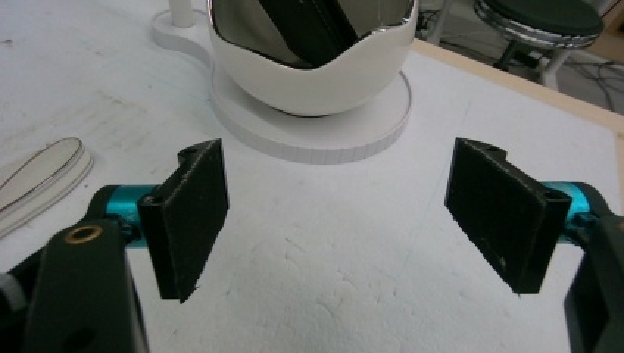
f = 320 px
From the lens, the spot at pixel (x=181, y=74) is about 27 centimetres away.
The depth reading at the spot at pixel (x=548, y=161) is 26 centimetres.
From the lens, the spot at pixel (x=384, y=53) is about 18 centimetres away.
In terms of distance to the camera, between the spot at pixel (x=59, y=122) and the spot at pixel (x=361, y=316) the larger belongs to the spot at pixel (x=59, y=122).
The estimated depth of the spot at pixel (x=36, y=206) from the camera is 18 centimetres.
